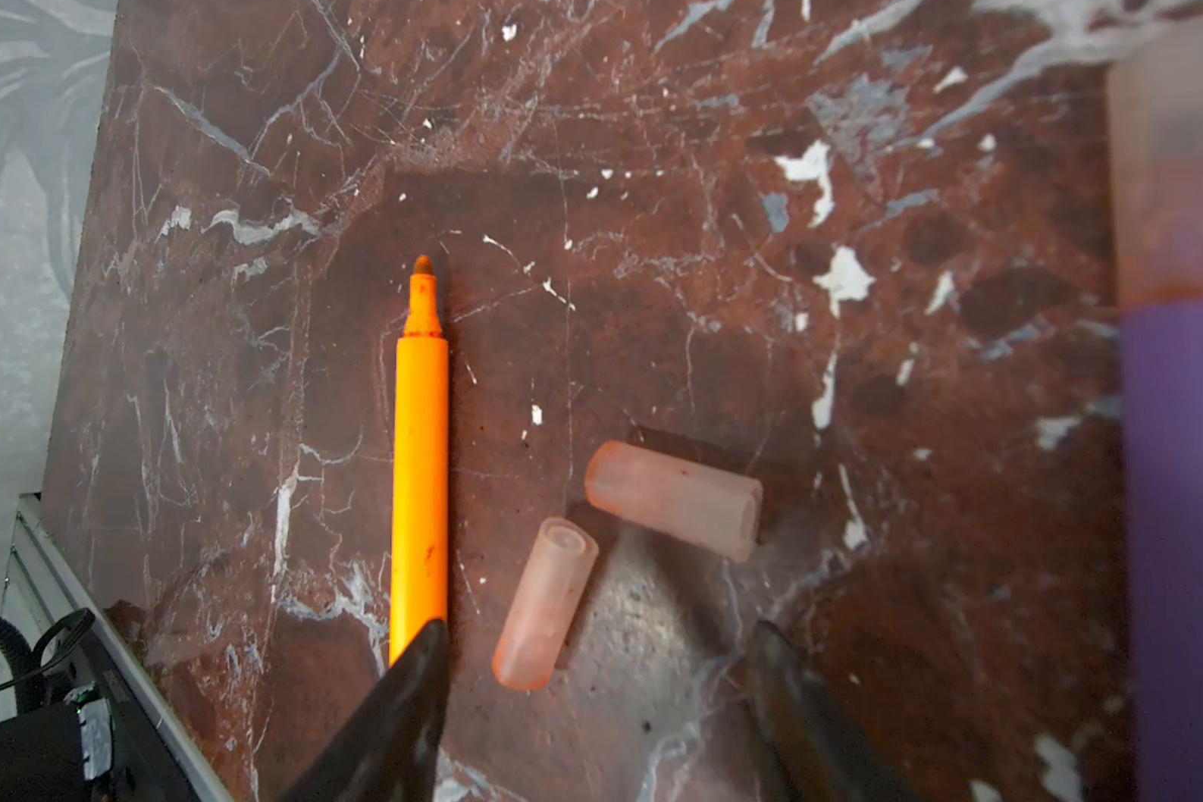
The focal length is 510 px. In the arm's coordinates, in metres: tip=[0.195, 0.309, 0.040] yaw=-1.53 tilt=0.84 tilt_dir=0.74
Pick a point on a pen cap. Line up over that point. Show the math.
Pen cap: at (688, 500)
Spot straight below the gripper: (659, 601)
Offset right in the image ≈ 0.013 m
Offset up in the image ≈ 0.022 m
Image right, in the arm's axes = (cos(yaw), sin(yaw)) = (cos(-1.53), sin(-1.53)) = (0.041, -0.999)
Image up, in the arm's axes = (-sin(yaw), cos(yaw)) = (0.999, 0.041)
Move = offset right × image right + offset up × image up = 0.013 × (0.041, -0.999) + 0.022 × (0.999, 0.041) = (0.023, -0.012) m
Target = tip + move = (0.195, 0.309) + (0.023, -0.012) = (0.218, 0.297) m
Distance to move = √(0.023² + (-0.012)²) = 0.026 m
Lined up before moving (within 0.02 m)? 0.026 ≥ 0.02, so no
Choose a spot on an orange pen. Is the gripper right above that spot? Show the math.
Orange pen: at (421, 411)
Spot straight below the gripper: (659, 601)
Offset right in the image ≈ -0.071 m
Offset up in the image ≈ 0.042 m
Image right, in the arm's axes = (cos(yaw), sin(yaw)) = (cos(-1.53), sin(-1.53)) = (0.041, -0.999)
Image up, in the arm's axes = (-sin(yaw), cos(yaw)) = (0.999, 0.041)
Move = offset right × image right + offset up × image up = -0.071 × (0.041, -0.999) + 0.042 × (0.999, 0.041) = (0.039, 0.073) m
Target = tip + move = (0.195, 0.309) + (0.039, 0.073) = (0.234, 0.382) m
Distance to move = √(0.039² + 0.073²) = 0.083 m
Lined up (within 0.02 m)? 0.083 ≥ 0.02, so no
